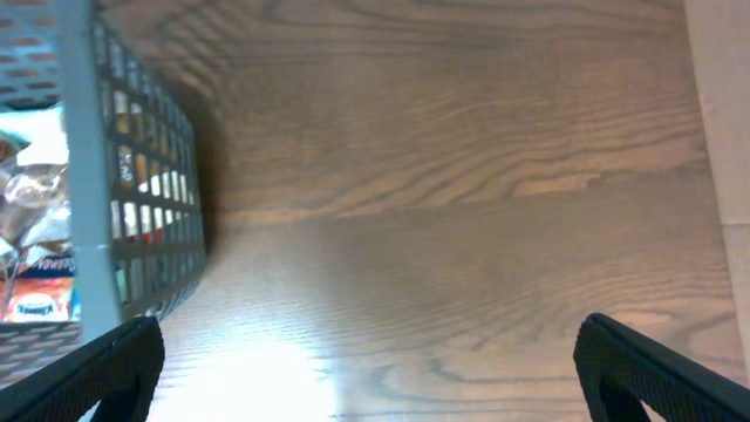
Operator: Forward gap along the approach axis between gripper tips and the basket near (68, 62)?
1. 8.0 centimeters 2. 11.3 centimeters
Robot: 2.
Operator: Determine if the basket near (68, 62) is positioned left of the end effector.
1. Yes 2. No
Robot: 1.
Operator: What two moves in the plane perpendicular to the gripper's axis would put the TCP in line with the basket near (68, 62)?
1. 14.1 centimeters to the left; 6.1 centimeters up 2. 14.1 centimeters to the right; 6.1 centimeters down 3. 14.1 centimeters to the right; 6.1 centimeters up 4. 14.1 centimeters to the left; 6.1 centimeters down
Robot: 1.
